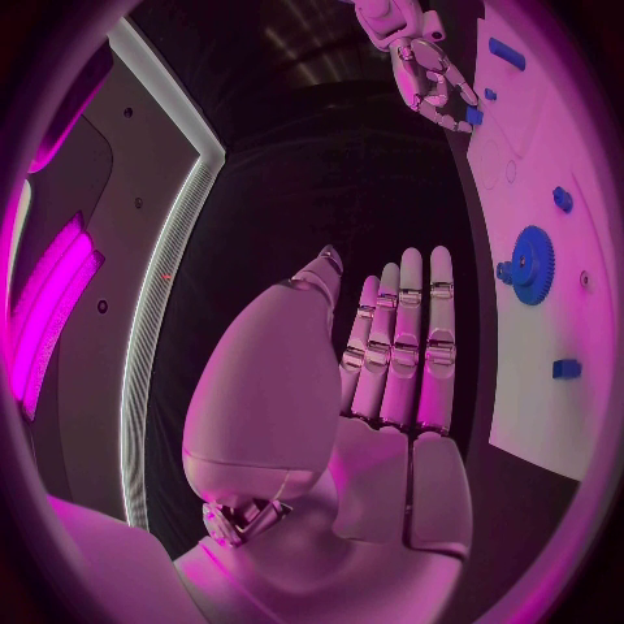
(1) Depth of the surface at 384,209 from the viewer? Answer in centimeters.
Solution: 65.4 centimeters.
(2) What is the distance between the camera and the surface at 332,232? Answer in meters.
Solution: 0.706 meters.
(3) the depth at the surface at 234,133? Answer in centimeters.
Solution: 110.0 centimeters.
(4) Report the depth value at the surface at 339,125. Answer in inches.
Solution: 33.2 inches.
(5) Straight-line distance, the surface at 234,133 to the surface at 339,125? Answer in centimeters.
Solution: 90.7 centimeters.
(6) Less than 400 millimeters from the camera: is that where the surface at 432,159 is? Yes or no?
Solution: No.
